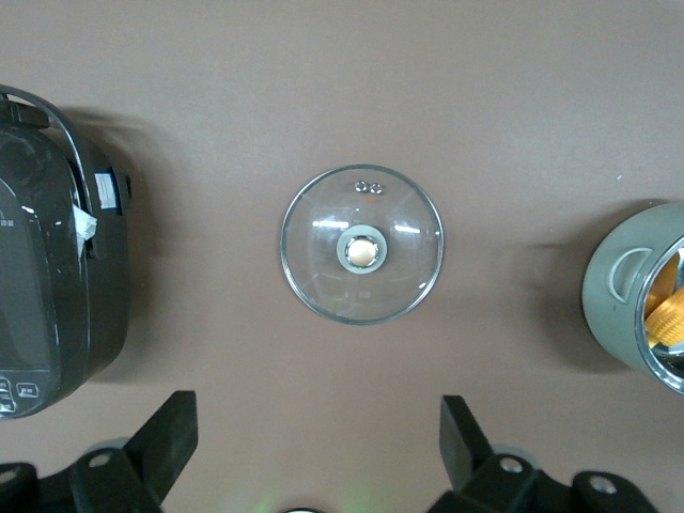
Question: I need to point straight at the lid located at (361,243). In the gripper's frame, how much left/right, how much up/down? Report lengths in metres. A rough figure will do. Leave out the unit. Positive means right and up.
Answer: (+0.03, +0.05)

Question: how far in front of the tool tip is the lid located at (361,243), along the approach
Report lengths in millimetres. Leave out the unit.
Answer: 400

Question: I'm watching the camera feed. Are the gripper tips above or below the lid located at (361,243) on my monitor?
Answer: below

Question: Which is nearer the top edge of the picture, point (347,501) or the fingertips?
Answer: the fingertips

